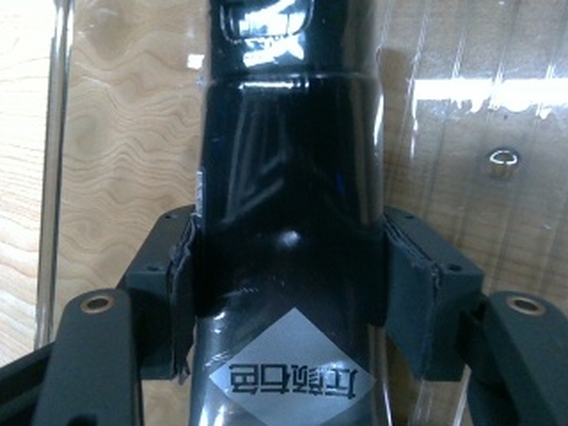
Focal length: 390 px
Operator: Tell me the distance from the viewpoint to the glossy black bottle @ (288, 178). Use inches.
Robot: Around 3.1 in.
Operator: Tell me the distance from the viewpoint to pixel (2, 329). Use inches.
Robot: Around 8.6 in.
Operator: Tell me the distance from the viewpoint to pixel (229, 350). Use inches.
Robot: Around 3.2 in.
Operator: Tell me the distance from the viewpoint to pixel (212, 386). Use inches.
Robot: Around 3.2 in.
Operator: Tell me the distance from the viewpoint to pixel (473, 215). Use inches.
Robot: Around 4.4 in.
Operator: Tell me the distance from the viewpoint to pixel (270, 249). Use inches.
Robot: Around 3.1 in.
